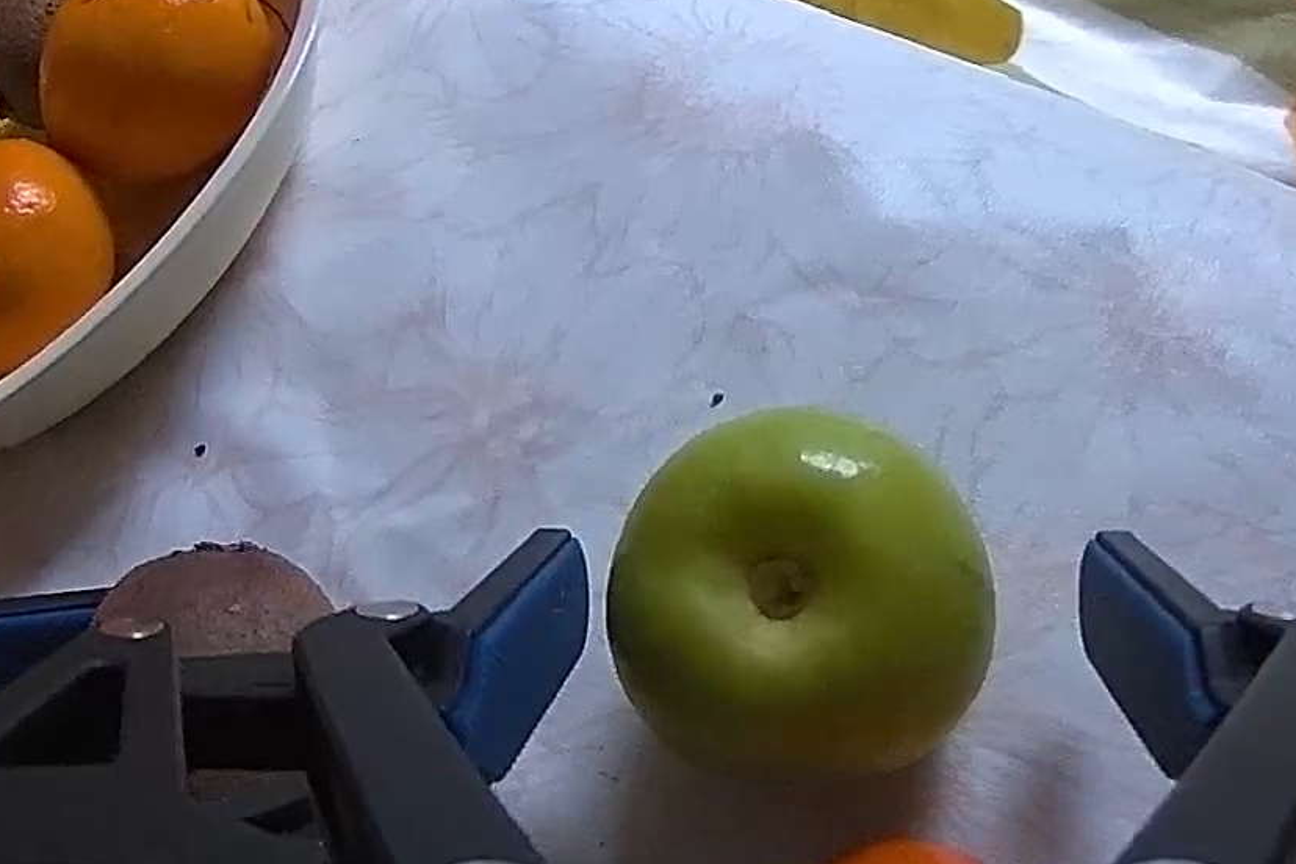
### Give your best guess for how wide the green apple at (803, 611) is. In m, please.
0.046 m

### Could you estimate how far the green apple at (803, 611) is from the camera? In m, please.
0.129 m

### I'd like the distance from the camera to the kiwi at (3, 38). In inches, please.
10.2 in

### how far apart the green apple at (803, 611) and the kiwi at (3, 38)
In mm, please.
278 mm

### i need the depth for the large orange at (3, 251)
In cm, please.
20.6 cm

